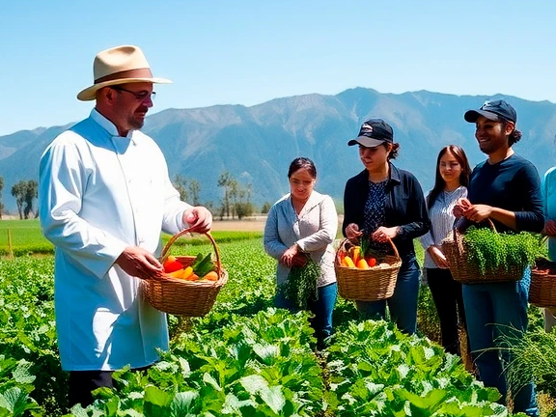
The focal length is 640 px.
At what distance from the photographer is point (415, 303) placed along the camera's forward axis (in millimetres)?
5768

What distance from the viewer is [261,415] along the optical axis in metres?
2.84

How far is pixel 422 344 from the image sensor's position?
4.55 m

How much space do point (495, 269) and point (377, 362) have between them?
43.9 inches

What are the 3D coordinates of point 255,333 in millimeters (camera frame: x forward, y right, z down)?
(5112, -172, 991)

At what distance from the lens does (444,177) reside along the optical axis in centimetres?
616

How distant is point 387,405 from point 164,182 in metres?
2.21

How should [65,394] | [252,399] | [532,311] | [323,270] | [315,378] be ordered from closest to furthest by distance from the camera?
[252,399] → [315,378] → [65,394] → [323,270] → [532,311]

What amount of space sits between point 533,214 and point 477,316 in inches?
34.4

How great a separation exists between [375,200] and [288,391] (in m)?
2.78

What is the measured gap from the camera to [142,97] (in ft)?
13.2

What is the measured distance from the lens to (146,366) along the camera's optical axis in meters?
4.03

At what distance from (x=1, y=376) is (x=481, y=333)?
338 cm

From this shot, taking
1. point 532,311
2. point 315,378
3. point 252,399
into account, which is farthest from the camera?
point 532,311

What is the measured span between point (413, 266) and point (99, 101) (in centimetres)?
311

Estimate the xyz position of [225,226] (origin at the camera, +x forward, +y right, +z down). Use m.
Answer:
(73.89, -5.87, 2.05)

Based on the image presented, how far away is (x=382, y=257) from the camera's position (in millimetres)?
5498

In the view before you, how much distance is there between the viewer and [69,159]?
3812 mm

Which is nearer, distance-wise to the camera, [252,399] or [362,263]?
[252,399]

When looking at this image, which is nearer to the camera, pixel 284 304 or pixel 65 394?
pixel 65 394

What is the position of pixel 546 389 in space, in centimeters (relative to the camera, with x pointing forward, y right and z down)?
(449, 195, 132)

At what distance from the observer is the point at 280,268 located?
21.1ft

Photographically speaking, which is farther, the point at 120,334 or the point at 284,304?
the point at 284,304
